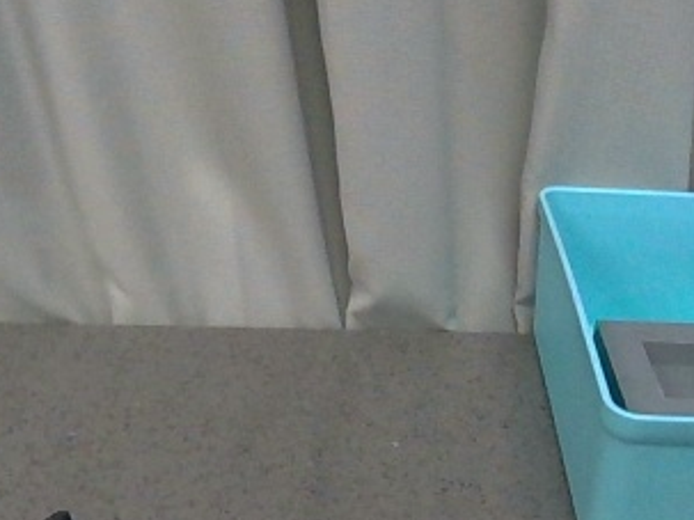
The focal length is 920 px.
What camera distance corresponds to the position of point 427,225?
0.586 metres

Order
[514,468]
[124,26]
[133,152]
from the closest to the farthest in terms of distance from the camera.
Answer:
[514,468], [124,26], [133,152]

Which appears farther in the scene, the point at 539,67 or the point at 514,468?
the point at 539,67

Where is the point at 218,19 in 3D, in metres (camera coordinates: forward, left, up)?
(0.533, 0.072, 0.133)

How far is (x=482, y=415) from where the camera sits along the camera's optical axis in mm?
548

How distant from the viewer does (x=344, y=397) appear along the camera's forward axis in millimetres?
564

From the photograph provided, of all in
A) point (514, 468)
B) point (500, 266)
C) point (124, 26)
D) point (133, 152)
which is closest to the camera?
point (514, 468)

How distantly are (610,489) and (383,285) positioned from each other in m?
0.234

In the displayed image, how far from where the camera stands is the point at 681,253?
1.986 feet

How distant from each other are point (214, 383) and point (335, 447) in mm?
99

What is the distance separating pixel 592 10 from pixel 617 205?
0.128 meters

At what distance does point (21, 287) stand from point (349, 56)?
27.4 centimetres

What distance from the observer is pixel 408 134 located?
1.801ft

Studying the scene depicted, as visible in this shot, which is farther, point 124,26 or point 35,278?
point 35,278

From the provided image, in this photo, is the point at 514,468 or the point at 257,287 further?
the point at 257,287

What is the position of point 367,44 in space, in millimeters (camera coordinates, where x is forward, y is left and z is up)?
(519, -12, 117)

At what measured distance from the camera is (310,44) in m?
0.553

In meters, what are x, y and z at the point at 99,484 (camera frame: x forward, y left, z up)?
(0.490, 0.135, -0.122)

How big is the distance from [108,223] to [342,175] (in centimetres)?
15.9

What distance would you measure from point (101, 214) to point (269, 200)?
4.33 inches

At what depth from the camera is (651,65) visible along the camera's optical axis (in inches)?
21.42

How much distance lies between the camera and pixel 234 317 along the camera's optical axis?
2.091ft

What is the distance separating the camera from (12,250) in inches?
23.92
